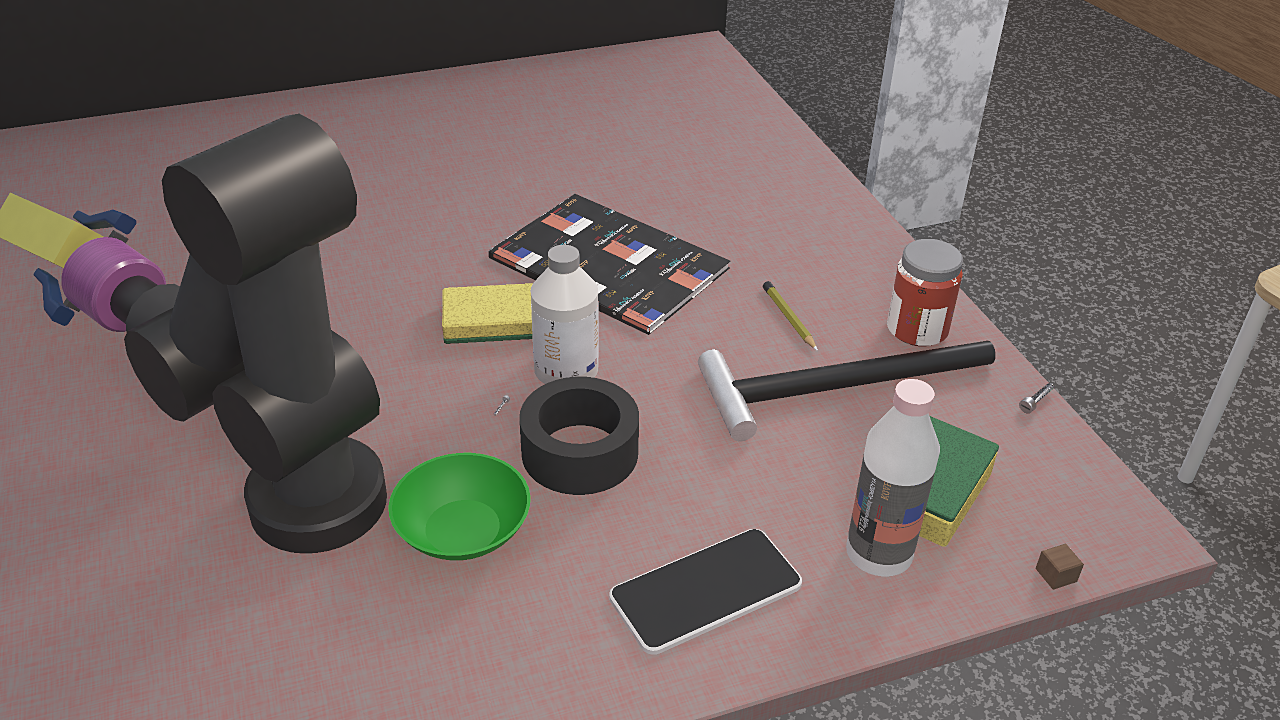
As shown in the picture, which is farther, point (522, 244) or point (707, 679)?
point (522, 244)

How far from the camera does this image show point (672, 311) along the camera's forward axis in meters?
1.319

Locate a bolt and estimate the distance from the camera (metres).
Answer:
[1031,402], 1.198 metres

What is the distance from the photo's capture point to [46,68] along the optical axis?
5.149ft

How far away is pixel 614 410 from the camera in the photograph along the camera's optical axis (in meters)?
1.143

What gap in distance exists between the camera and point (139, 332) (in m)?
1.042

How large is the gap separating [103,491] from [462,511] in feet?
1.082

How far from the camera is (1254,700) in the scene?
190.6cm

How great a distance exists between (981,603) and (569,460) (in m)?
0.375

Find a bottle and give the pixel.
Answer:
(894, 483)

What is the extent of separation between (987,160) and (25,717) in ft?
9.086

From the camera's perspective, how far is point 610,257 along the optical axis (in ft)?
4.535

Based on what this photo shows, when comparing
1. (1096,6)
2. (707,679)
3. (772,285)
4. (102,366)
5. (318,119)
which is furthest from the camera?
(1096,6)

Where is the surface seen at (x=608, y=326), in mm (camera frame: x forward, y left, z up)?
(1301, 34, 36)

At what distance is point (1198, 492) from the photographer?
7.403ft

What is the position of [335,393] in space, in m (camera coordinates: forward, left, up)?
(0.986, 0.249, -0.027)

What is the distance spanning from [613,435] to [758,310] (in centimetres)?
30.2

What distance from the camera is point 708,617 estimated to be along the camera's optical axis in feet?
3.259

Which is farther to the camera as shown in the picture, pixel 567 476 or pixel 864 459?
pixel 567 476
